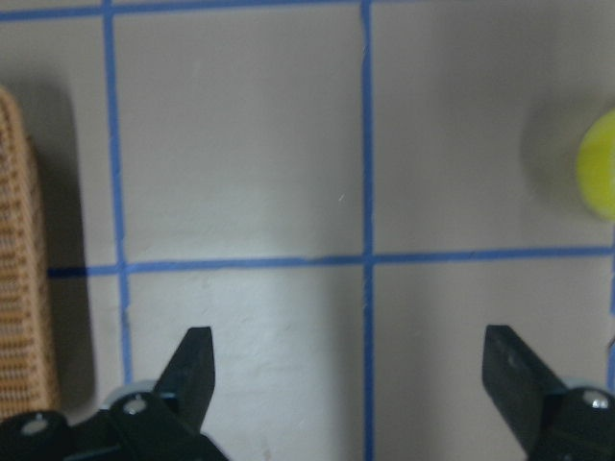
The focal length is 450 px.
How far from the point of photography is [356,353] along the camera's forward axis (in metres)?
0.443

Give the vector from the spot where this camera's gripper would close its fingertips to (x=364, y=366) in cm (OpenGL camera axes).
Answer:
(3.7, -9.7, -28.5)

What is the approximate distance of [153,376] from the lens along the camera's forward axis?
44.9 cm

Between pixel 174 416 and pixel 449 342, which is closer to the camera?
pixel 174 416

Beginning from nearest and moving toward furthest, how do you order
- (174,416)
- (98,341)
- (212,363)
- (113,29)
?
1. (174,416)
2. (212,363)
3. (113,29)
4. (98,341)

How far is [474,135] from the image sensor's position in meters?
0.420

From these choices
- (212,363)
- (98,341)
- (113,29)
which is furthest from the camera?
(98,341)

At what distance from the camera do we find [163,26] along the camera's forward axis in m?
0.416

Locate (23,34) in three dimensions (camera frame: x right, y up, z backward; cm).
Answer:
(-27.3, 18.3, -41.9)

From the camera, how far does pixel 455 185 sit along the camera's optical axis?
0.425 metres

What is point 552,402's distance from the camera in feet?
0.350

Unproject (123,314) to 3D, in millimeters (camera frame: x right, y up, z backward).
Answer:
(-189, -85, -443)

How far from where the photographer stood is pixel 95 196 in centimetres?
43.3

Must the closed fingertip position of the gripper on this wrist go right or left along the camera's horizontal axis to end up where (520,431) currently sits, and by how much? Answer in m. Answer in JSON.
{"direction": "right", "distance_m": 0.043}

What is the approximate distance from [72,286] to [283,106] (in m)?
0.272

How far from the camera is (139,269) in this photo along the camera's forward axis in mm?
439

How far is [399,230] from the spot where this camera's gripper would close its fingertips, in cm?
28.3

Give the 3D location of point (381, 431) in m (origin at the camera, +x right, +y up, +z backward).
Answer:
(0.067, -0.204, -0.450)

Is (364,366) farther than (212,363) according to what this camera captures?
Yes

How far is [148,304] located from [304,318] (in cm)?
15.4

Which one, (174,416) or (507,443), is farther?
(507,443)

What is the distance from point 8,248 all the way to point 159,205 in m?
0.145

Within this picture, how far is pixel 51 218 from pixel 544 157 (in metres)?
0.475

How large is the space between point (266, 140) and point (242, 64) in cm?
7.3

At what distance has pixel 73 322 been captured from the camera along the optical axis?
445mm

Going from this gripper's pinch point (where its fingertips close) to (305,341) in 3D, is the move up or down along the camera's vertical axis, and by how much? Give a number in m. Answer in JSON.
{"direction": "down", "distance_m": 0.072}

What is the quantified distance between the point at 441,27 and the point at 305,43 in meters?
0.126
